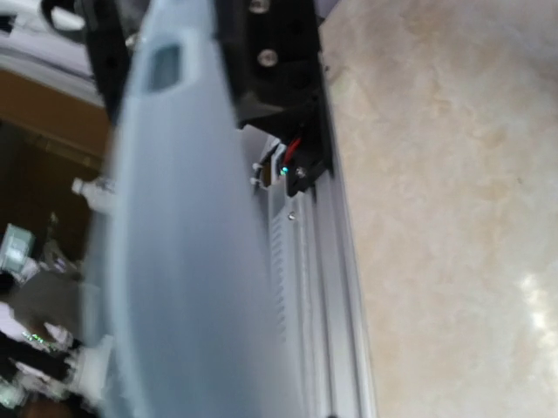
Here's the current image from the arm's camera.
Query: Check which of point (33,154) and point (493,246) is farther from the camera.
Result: point (33,154)
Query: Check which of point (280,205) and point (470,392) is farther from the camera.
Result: point (280,205)
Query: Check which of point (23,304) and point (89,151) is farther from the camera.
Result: point (23,304)
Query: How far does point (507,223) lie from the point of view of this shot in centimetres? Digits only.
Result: 23.2
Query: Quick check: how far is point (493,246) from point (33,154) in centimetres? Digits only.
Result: 544.1
